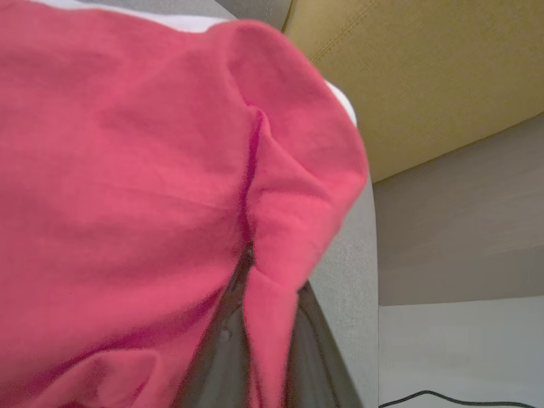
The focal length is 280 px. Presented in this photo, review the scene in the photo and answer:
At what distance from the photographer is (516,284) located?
1.517 ft

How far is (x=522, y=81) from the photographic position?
0.35 metres

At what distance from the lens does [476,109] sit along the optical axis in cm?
39.5

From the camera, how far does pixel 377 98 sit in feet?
1.33

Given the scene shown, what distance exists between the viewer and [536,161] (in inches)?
14.92

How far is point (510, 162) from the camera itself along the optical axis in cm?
40.5

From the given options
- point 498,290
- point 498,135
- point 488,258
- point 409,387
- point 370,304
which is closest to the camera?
point 370,304

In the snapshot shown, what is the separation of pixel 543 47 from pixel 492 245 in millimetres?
243

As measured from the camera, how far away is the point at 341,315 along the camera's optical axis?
224 mm

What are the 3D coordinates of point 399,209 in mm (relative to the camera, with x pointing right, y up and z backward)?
(235, -10, -518)

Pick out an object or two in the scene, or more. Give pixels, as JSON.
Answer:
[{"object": "red garment", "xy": [72, 170]}]

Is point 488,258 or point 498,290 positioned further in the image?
point 498,290

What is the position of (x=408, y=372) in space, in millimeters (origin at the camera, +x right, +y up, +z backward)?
(290, -358, -566)

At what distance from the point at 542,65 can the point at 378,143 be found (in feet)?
0.69

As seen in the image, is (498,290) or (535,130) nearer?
(535,130)

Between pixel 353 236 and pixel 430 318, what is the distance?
0.47 metres

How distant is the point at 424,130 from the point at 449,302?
1.279 feet

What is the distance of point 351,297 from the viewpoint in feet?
0.82
